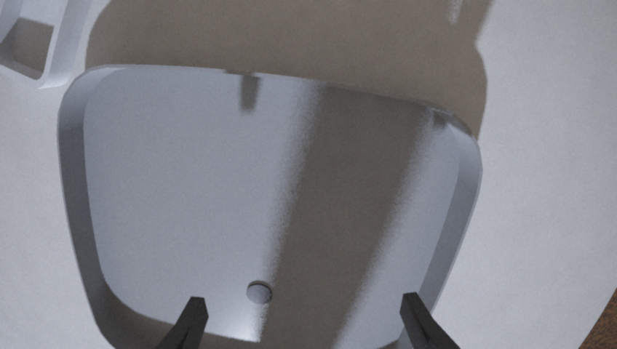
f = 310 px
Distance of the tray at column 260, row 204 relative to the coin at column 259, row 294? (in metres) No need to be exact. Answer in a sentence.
The Euclidean distance from the coin at column 259, row 294 to the tray at column 260, row 204 measures 0.08 m.
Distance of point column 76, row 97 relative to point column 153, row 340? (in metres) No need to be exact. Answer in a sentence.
The Euclidean distance from point column 153, row 340 to point column 76, row 97 measures 0.24 m.
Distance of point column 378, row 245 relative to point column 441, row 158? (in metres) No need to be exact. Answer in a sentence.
The Euclidean distance from point column 441, row 158 to point column 378, row 245 measures 0.07 m.
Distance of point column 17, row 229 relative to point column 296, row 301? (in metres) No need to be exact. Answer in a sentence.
The Euclidean distance from point column 296, row 301 to point column 17, row 229 measures 0.31 m.
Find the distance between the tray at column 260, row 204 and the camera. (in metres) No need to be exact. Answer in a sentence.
The distance from the camera to the tray at column 260, row 204 is 0.20 m.
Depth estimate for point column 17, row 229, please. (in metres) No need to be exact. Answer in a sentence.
The scene depth at point column 17, row 229 is 0.22 m.
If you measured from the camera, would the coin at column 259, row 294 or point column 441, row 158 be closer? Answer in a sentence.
Comparing how far the coin at column 259, row 294 and point column 441, row 158 are from the camera, the nearer is point column 441, row 158.
